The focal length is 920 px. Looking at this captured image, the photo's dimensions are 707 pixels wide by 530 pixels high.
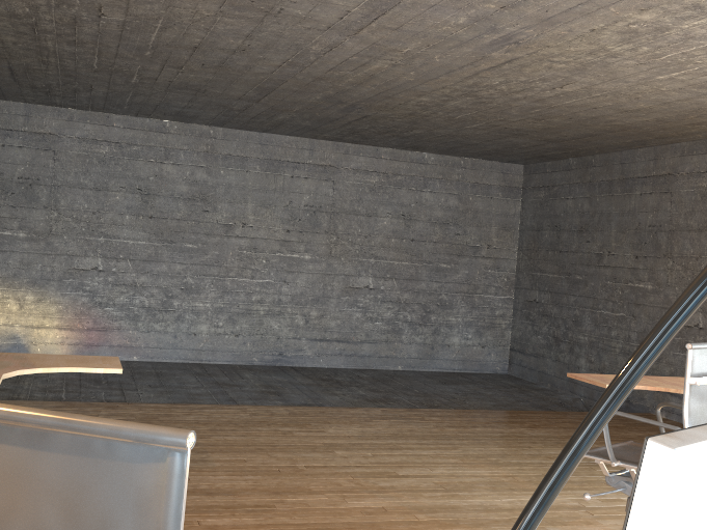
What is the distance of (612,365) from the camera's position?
9062mm

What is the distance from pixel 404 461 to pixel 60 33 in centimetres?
349

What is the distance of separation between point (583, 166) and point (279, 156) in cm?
339

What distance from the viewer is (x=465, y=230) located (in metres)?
11.0

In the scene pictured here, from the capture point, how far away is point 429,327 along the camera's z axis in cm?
1095

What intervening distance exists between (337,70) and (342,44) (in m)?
0.81

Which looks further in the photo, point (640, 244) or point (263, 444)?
point (640, 244)

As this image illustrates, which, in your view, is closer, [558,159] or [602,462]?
[602,462]

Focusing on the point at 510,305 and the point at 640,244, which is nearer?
the point at 640,244

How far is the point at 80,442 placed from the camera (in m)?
1.33

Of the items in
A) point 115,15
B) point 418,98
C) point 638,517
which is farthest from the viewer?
point 418,98

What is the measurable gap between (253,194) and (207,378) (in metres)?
2.23

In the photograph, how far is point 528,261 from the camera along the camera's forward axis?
35.8 ft

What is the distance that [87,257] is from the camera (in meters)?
9.82

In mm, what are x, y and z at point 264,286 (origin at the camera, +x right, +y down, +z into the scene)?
(-991, 239, 10364)

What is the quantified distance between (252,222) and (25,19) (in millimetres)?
4846

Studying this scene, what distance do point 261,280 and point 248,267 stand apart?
0.68 feet

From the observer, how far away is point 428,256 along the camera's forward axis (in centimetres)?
1091

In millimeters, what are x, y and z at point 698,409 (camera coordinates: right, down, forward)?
(1444, 605, 3783)

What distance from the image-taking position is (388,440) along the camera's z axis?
6352 mm

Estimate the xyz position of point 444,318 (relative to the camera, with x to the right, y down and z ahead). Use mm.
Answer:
(1102, 646, 10996)

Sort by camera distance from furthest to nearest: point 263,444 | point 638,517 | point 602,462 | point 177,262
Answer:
1. point 177,262
2. point 263,444
3. point 602,462
4. point 638,517

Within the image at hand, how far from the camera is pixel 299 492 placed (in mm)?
4863
